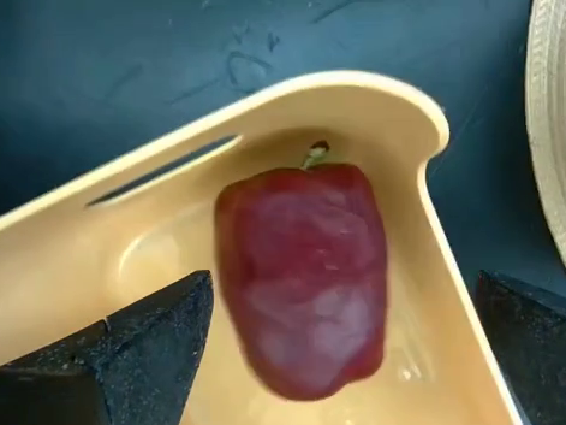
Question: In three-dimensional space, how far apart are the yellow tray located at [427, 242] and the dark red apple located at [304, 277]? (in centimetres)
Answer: about 4.6 centimetres

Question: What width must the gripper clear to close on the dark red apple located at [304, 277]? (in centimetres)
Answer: about 5.6 centimetres

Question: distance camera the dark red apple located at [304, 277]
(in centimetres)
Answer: about 12.3 centimetres

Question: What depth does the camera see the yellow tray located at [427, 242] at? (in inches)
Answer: about 5.4 inches

